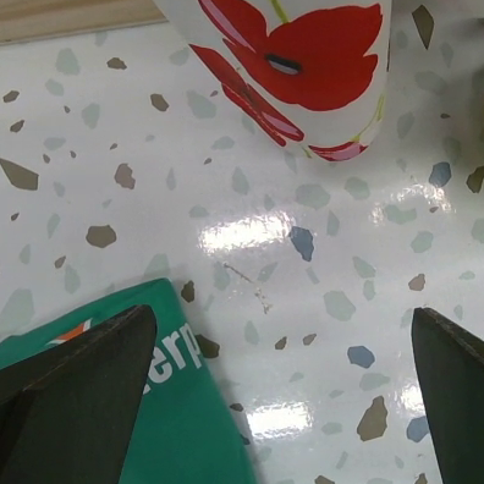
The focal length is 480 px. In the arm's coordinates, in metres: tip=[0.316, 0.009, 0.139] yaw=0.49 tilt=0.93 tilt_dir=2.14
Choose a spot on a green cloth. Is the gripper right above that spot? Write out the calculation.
Green cloth: at (187, 477)
Spot straight below the gripper: (314, 299)
Gap right in the image ≈ -0.058 m
Gap up in the image ≈ -0.083 m
Image right, in the arm's axes = (cos(yaw), sin(yaw)) = (cos(0.49), sin(0.49)) = (0.882, 0.471)
Image up, in the arm's axes = (-sin(yaw), cos(yaw)) = (-0.471, 0.882)
Move = gap right · image right + gap up · image up = -0.058 · (0.882, 0.471) + (-0.083) · (-0.471, 0.882) = (-0.012, -0.101) m
Target = tip + move = (0.316, 0.009) + (-0.012, -0.101) = (0.304, -0.092) m
Length of the move = √((-0.012)² + (-0.101)²) = 0.102 m
Lined up (within 0.02 m)? 0.102 ≥ 0.02, so no
